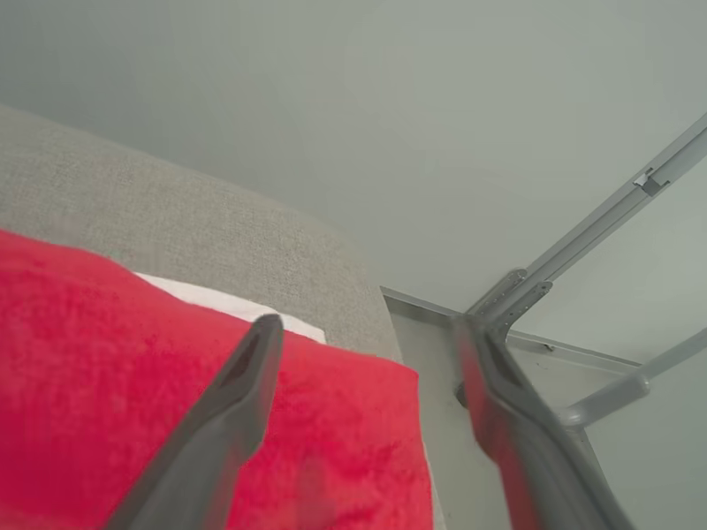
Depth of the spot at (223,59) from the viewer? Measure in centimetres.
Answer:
52.5
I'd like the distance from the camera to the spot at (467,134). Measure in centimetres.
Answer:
63.8
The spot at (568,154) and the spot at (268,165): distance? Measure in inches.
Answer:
18.2
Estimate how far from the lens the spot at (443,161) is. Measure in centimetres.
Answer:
66.3
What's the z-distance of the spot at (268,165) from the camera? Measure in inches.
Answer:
24.8
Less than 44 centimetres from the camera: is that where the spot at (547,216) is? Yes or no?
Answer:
no
